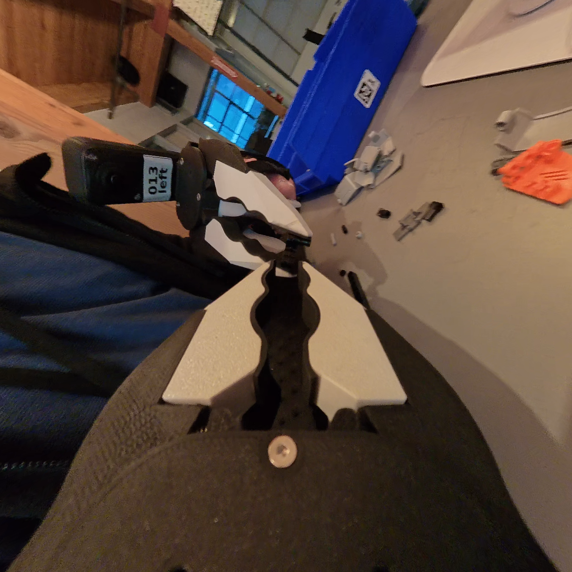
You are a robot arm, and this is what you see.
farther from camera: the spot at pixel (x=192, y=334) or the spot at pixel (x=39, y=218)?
the spot at pixel (x=39, y=218)
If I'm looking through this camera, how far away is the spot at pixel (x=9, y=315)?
0.200m
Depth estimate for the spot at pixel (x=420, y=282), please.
0.187m
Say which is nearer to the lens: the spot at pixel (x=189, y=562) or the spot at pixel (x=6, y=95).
the spot at pixel (x=189, y=562)
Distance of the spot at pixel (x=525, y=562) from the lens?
0.039m
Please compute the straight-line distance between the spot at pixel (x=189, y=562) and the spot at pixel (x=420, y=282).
0.197m
